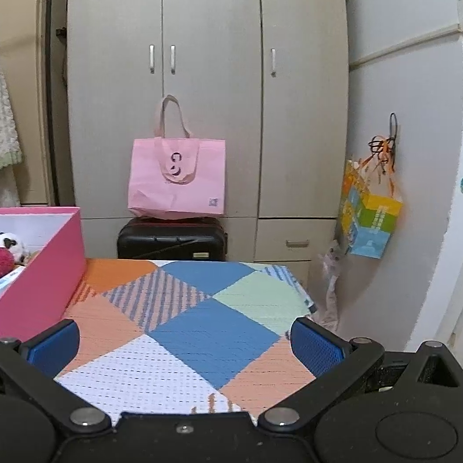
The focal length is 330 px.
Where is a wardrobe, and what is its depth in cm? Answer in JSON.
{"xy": [234, 28], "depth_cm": 97.1}
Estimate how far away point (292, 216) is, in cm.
125.9
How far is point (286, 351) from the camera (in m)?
0.362
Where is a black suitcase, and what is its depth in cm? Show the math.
Position in the image: (151, 239)
Edges: (118, 237), (227, 239)
Apparent size = √((227 − 118)² + (239 − 237)²) = 109 px
Actual size ≈ 35.9 cm
Depth = focal length × actual size / apparent size = 330 × 35.9 / 109 = 108.7 cm
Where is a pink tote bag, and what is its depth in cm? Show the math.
Position in the image: (176, 179)
Edges: (131, 156), (225, 158)
Apparent size = √((225 − 131)² + (158 − 156)²) = 94 px
Actual size ≈ 31.9 cm
Depth = focal length × actual size / apparent size = 330 × 31.9 / 94 = 112.0 cm
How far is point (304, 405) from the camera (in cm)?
5.8
